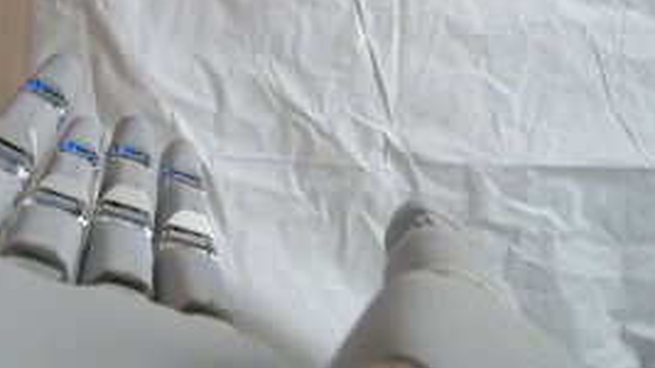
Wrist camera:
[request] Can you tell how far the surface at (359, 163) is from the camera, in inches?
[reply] 21.8 inches.
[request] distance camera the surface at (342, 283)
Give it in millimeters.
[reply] Looks like 555 millimeters.
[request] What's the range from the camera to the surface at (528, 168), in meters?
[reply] Looks like 0.621 meters.
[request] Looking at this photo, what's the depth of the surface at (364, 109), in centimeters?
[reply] Looks like 55.5 centimeters.
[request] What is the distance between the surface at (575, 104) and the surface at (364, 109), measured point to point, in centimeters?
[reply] The distance is about 23.1 centimeters.
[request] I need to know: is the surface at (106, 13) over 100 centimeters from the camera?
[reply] no
